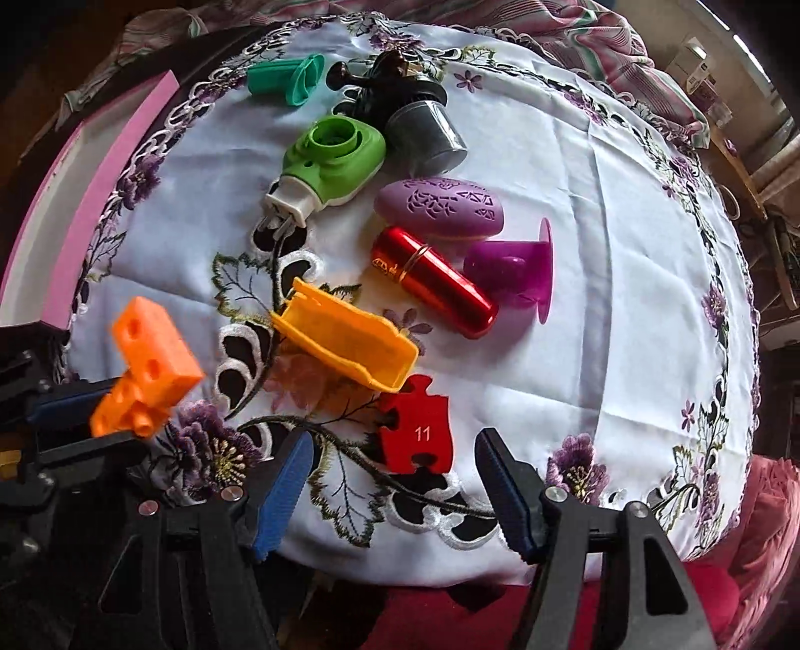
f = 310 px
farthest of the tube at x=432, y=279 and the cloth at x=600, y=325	cloth
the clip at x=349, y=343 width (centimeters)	2.9
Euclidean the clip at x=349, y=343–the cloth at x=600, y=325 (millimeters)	160
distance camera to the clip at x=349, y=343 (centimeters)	14.2
